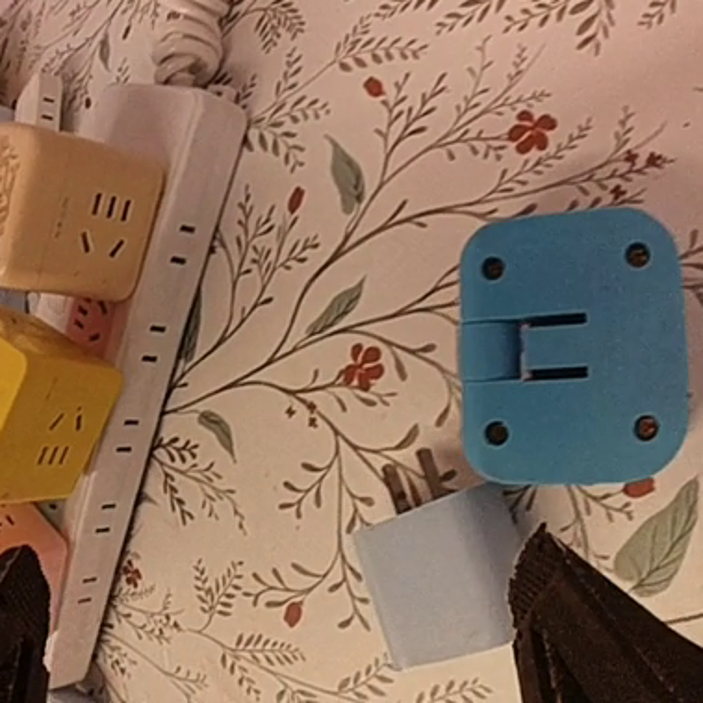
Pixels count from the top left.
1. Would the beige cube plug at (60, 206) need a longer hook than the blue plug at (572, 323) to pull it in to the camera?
yes
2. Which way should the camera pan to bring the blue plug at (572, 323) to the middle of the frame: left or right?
right
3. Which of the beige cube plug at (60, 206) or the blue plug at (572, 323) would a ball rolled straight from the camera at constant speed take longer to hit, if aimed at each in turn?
the beige cube plug
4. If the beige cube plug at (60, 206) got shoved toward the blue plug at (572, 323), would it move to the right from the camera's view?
yes
